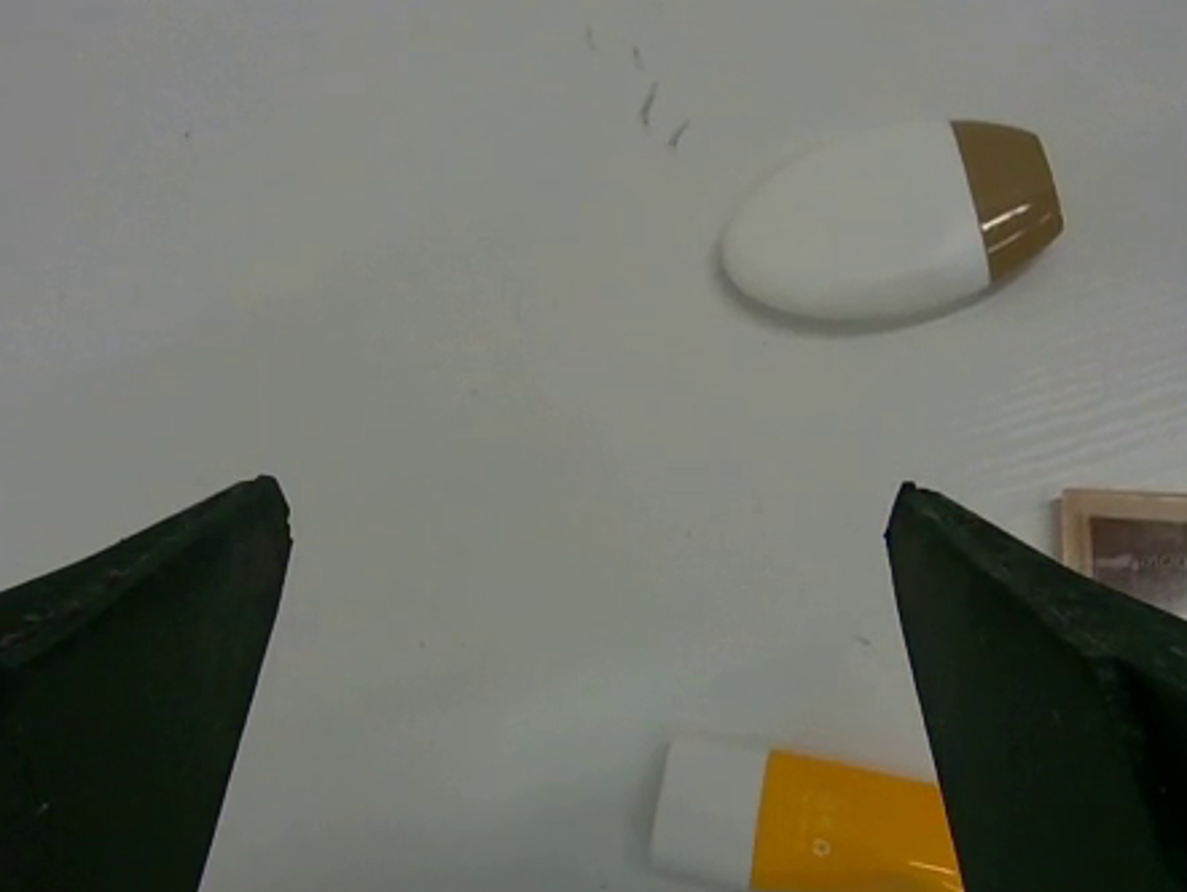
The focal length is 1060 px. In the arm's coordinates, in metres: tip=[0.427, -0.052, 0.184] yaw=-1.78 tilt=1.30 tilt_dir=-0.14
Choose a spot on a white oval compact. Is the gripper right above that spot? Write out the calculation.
White oval compact: at (892, 224)
Going straight down, the gripper lands at: (766, 671)
Gap right in the picture ≈ 0.051 m
Gap up in the picture ≈ 0.123 m
Picture right, in the arm's axes = (cos(yaw), sin(yaw)) = (cos(-1.78), sin(-1.78)) = (-0.208, -0.978)
Picture up, in the arm's axes = (-sin(yaw), cos(yaw)) = (0.978, -0.208)
Move = gap right × picture right + gap up × picture up = 0.051 × (-0.208, -0.978) + 0.123 × (0.978, -0.208) = (0.110, -0.075) m
Target = tip + move = (0.427, -0.052) + (0.110, -0.075) = (0.537, -0.127) m
Distance to move = √(0.110² + (-0.075)²) = 0.133 m
Lined up (within 0.02 m)? 0.133 ≥ 0.02, so no
